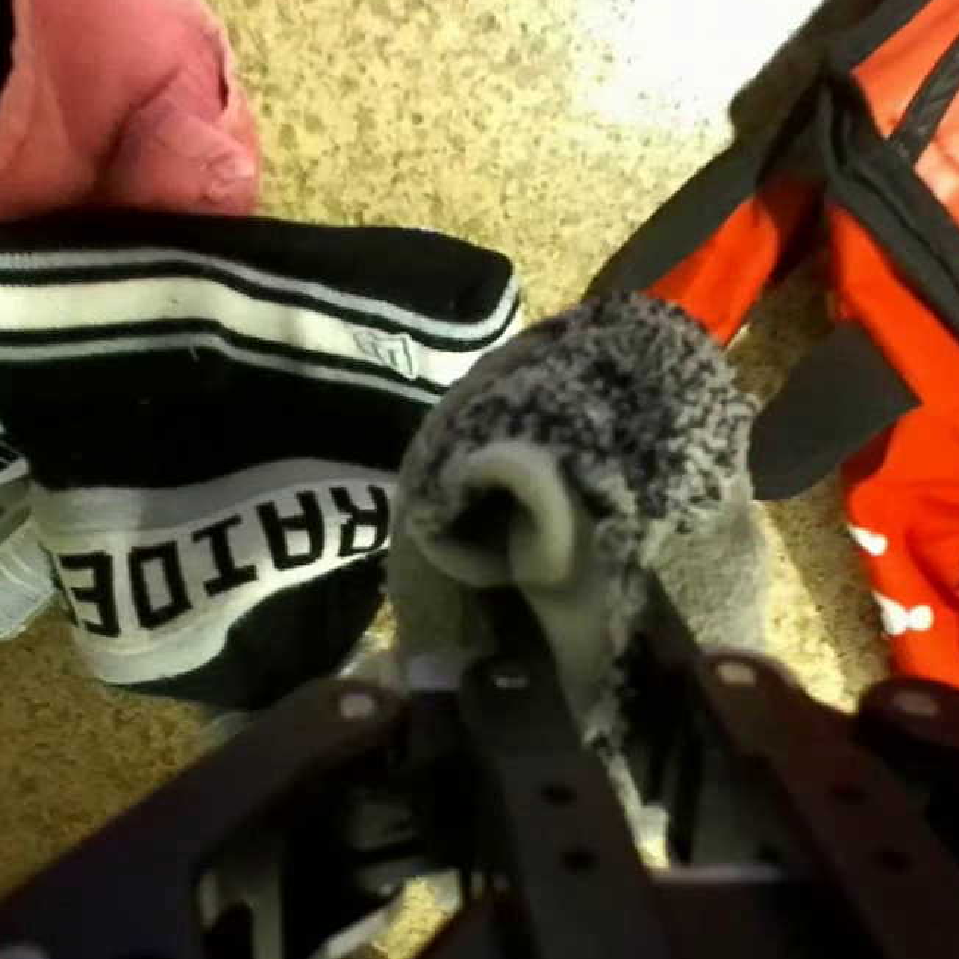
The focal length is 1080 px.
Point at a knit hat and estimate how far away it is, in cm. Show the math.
Position in the image: (218, 355)
Edge pixels: (217, 704), (244, 217)
Apparent span = √((244 - 217)² + (704 - 217)²) = 488 px
True span ≈ 17.6 cm
Distance = focal length × true span / apparent span = 1080 × 17.6 / 488 = 39.0 cm
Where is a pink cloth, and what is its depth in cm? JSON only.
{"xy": [119, 130], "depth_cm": 37.9}
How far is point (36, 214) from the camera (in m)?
0.354
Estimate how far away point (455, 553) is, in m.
0.149
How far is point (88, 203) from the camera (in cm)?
37.8
